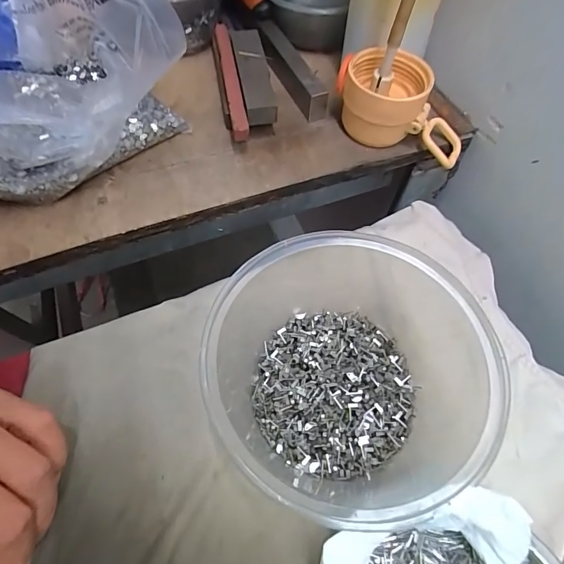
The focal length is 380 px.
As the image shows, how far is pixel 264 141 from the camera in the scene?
0.32 m

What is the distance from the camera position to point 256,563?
196 mm

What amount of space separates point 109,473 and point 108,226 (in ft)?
0.52

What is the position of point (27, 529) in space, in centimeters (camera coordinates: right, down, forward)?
(-10.4, 10.1, 15.6)

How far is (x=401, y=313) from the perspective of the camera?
0.799ft

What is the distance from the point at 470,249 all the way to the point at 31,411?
1.040 feet

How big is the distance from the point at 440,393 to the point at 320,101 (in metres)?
0.24

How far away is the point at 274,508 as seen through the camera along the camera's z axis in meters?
0.21

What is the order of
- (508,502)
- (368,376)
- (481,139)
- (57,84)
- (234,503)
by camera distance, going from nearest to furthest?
(508,502) → (234,503) → (368,376) → (57,84) → (481,139)

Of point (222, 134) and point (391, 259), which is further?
point (222, 134)

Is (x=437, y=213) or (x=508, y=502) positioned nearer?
(x=508, y=502)

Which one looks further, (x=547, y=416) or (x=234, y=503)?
(x=547, y=416)

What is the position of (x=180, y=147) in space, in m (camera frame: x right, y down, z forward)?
(-0.083, -0.110, 0.313)

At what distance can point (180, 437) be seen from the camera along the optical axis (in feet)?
0.73

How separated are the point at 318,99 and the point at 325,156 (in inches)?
2.02

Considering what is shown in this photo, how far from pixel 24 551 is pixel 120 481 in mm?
56

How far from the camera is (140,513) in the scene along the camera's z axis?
0.672 feet

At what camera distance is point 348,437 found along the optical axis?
0.22 metres

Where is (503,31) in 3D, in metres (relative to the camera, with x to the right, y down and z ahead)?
(0.218, -0.247, 0.375)

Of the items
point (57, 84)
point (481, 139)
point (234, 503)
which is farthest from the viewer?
point (481, 139)

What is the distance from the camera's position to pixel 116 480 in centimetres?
21.2

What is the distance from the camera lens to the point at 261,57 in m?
0.32
